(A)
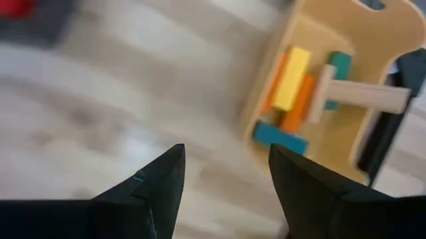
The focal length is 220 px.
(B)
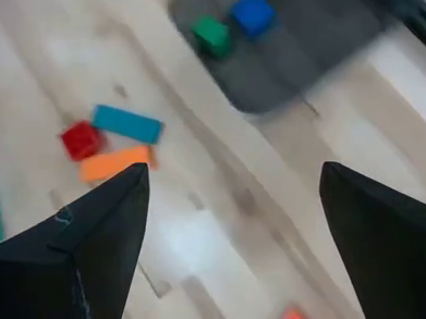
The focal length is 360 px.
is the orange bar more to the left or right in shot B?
left

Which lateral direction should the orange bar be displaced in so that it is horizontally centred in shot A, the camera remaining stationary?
left

